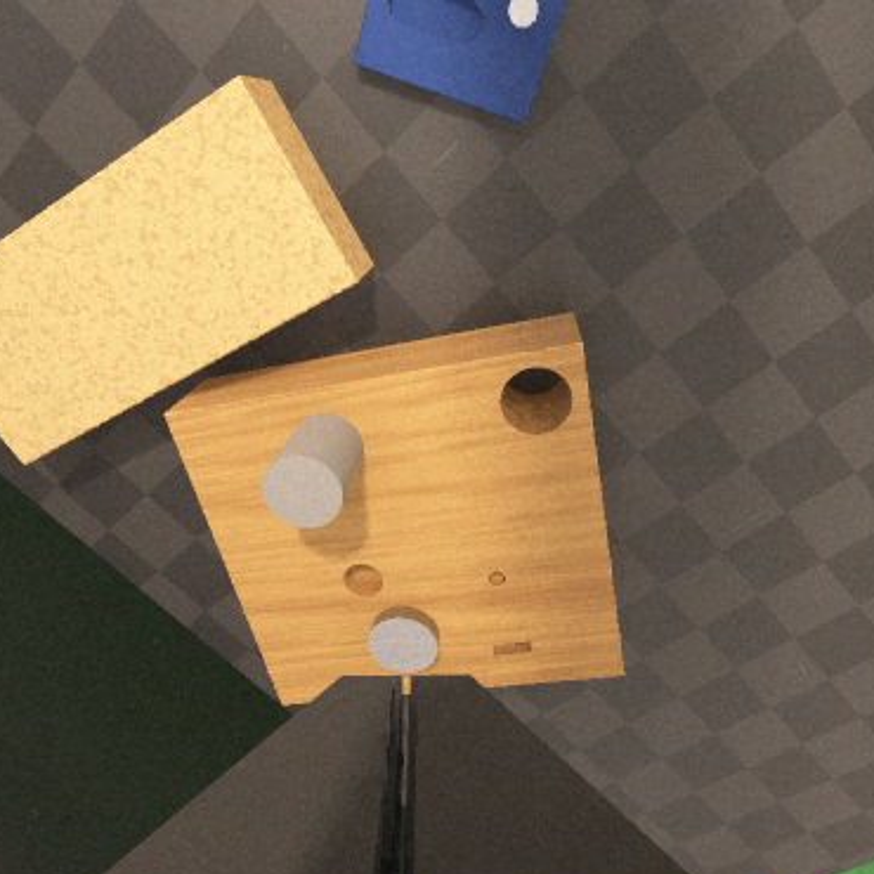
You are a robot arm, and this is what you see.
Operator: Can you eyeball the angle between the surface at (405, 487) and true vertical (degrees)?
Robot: 90
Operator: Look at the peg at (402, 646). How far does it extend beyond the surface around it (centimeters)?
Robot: 0.8
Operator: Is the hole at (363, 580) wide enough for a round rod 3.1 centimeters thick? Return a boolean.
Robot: False
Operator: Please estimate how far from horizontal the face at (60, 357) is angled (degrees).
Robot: 0
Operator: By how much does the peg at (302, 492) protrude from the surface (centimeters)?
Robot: 3.8
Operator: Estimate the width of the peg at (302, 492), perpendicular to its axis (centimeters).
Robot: 2.9
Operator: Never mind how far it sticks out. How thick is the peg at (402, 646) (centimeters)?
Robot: 3.2
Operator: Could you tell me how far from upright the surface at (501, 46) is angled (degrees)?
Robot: 90
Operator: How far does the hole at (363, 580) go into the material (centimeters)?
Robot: 1.0
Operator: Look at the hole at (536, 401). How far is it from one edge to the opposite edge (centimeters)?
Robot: 2.7
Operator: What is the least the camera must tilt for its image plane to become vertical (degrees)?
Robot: 65
